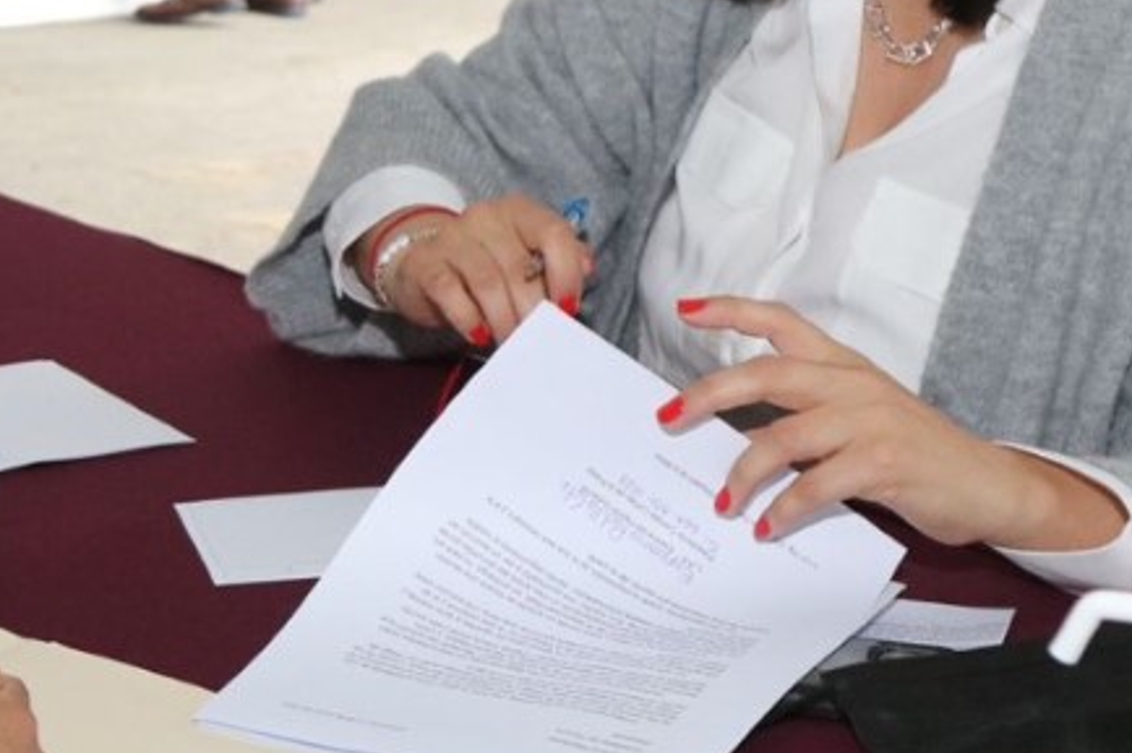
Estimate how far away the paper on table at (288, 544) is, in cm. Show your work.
Edge pixels: (174, 508), (377, 491)
Actual size ≈ 10.3 cm
Apparent size = √((377 - 174)² + (508 - 491)²) = 204 px
Focal length ≈ 2900 px
Distance = focal length × actual size / apparent size = 2900 × 10.3 / 204 = 146.4 cm
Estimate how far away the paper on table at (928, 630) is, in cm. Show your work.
Edge pixels: (824, 660), (1010, 632)
Actual size ≈ 8.5 cm
Apparent size = √((1010 - 824)² + (660 - 632)²) = 188 px
Distance = focal length × actual size / apparent size = 2900 × 8.5 / 188 = 131.1 cm
